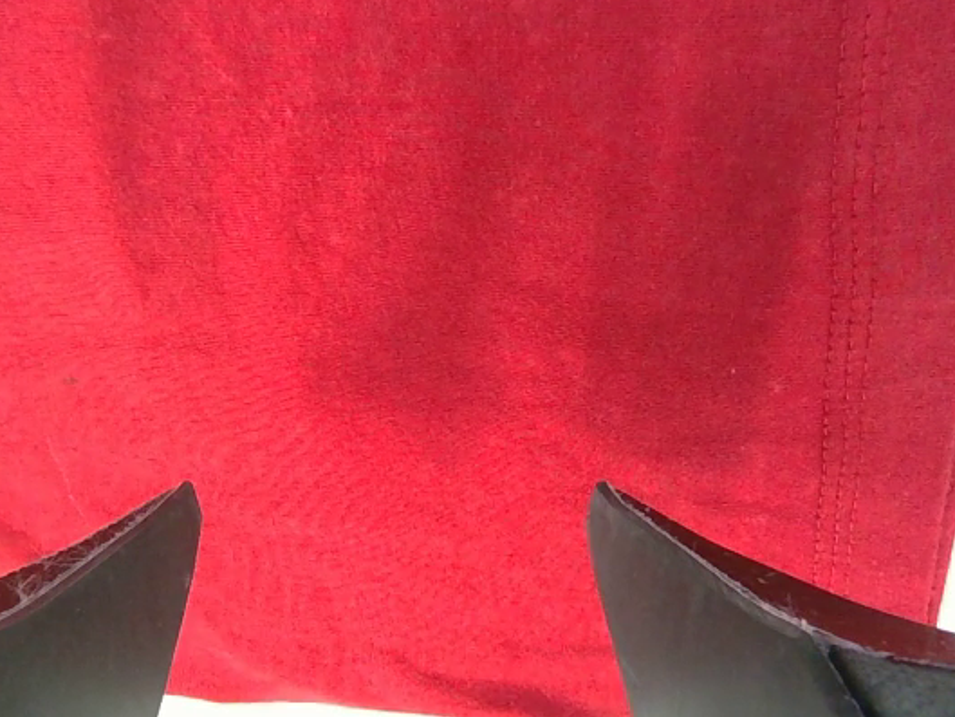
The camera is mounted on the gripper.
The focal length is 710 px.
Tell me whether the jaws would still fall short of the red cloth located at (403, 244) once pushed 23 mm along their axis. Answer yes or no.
Yes
